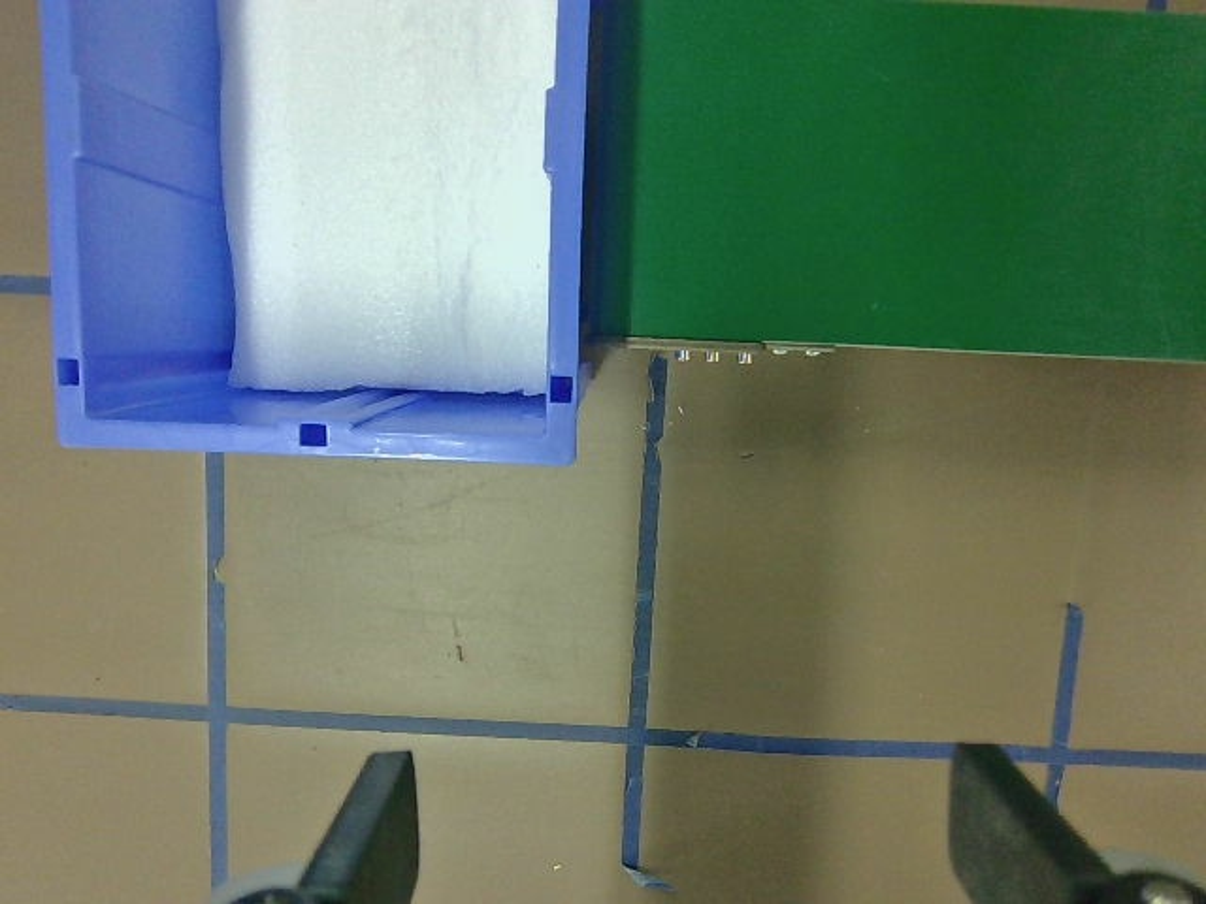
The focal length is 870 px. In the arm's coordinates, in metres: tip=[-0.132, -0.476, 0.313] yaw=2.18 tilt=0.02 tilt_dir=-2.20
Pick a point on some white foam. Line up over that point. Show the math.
White foam: at (387, 183)
Spot straight below the gripper: (638, 502)
Offset right in the picture ~ -0.119 m
Offset up in the picture ~ 0.166 m
Picture right, in the arm's axes = (cos(yaw), sin(yaw)) = (cos(2.18), sin(2.18)) = (-0.572, 0.820)
Picture up, in the arm's axes = (-sin(yaw), cos(yaw)) = (-0.820, -0.572)
Move = offset right * picture right + offset up * picture up = -0.119 * (-0.572, 0.820) + 0.166 * (-0.820, -0.572) = (-0.068, -0.193) m
New position = tip + move = (-0.132, -0.476) + (-0.068, -0.193) = (-0.200, -0.669) m
Length of the move = sqrt((-0.068)**2 + (-0.193)**2) = 0.205 m
Lined up before moving (within 0.02 m)? 0.205 >= 0.02, so no
